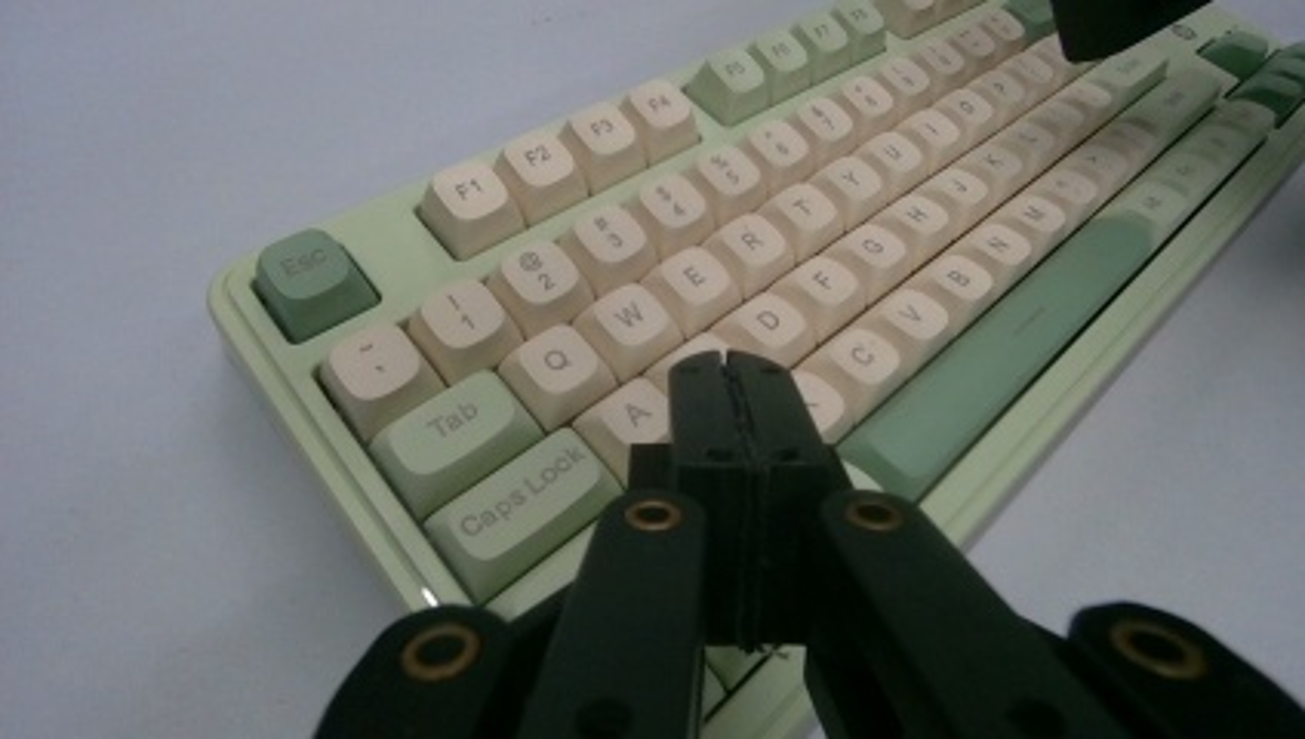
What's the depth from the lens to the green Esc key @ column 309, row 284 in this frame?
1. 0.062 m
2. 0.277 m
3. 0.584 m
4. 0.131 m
4. 0.131 m

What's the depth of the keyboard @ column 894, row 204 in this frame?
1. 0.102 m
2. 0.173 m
2. 0.173 m

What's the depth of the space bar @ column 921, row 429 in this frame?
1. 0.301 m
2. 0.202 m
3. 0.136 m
3. 0.136 m

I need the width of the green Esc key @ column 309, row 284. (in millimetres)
19 mm

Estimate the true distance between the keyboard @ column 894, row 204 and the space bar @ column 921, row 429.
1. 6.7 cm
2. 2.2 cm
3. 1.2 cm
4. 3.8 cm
1. 6.7 cm

